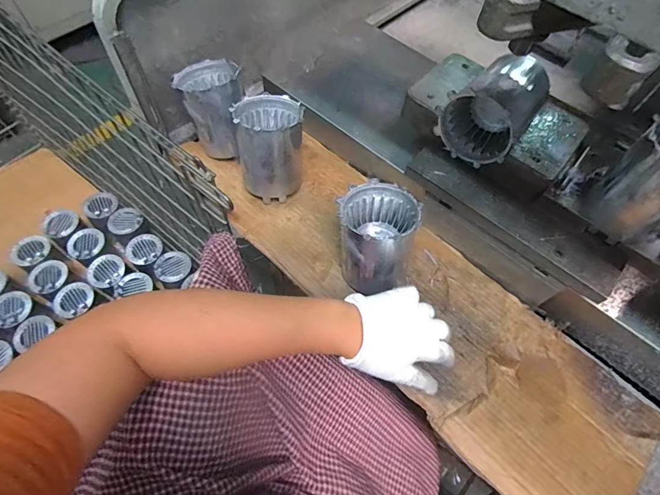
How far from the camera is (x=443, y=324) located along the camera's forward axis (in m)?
0.417

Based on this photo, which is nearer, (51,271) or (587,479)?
(587,479)

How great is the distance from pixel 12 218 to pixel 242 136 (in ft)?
3.430

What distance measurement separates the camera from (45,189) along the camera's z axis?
117.6cm

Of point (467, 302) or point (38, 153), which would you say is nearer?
point (467, 302)

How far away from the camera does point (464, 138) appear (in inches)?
19.55

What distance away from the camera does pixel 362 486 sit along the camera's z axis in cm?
47.1

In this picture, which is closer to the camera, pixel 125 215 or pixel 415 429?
pixel 415 429

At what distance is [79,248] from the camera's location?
3.193 feet

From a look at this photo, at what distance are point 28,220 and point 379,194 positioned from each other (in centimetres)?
118.4

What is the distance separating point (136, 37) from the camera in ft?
1.575

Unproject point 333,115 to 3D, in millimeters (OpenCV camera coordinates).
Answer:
(6, -208, 600)

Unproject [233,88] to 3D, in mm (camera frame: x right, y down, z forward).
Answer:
(-132, -219, 526)

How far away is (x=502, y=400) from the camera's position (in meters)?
0.444

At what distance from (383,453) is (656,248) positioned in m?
0.432

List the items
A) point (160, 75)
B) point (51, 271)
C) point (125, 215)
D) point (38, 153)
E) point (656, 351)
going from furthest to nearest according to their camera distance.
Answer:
point (38, 153)
point (125, 215)
point (51, 271)
point (160, 75)
point (656, 351)

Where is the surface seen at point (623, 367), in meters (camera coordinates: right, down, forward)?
(0.391, 0.160, 0.496)

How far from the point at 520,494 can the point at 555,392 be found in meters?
0.125

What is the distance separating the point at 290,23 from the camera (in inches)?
26.71

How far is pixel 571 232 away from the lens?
461 mm

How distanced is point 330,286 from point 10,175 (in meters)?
1.170

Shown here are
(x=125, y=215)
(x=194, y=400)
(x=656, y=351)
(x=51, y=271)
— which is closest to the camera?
(x=194, y=400)

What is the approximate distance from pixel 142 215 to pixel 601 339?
1.035 m
